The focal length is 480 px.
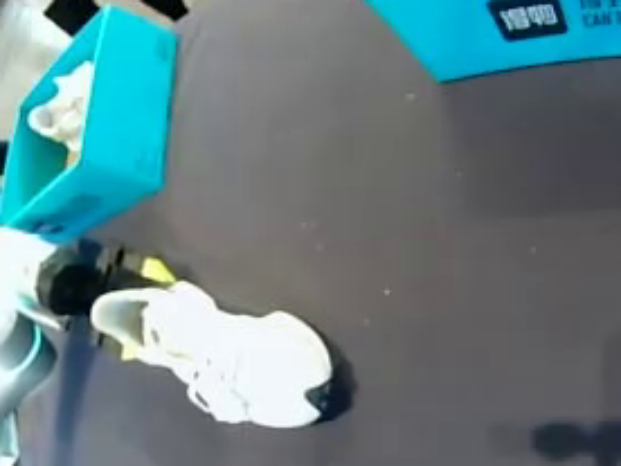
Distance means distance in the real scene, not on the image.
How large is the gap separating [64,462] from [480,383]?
769 millimetres

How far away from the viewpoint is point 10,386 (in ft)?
1.94

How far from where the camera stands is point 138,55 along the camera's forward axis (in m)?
0.67

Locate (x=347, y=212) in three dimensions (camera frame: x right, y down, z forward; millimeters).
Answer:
(36, -20, 462)

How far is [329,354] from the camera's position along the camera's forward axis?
436 millimetres

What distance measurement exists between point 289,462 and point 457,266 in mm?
253

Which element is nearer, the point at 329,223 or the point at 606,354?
the point at 606,354

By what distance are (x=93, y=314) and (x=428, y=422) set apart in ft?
1.24

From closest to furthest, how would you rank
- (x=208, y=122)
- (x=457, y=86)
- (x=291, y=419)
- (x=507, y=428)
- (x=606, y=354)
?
(x=606, y=354) < (x=507, y=428) < (x=291, y=419) < (x=457, y=86) < (x=208, y=122)

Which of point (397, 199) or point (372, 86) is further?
point (372, 86)

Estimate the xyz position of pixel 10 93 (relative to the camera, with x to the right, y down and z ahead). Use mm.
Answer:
(-3100, -1722, 4222)

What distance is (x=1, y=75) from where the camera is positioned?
4.69 meters

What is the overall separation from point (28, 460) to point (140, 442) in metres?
0.51

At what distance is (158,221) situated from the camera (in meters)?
0.65

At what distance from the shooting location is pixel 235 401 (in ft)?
1.28

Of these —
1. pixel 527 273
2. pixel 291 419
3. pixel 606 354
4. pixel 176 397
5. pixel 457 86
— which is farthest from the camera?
pixel 176 397

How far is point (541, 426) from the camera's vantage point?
30.7 centimetres

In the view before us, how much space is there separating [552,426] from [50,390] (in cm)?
86.9

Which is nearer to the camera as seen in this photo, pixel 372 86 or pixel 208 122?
pixel 372 86

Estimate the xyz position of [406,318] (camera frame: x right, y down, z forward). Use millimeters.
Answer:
(83, 72, 399)

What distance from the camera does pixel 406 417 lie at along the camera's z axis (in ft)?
1.23

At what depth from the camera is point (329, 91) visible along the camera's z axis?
513 mm

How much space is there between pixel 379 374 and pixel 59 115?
71.1cm
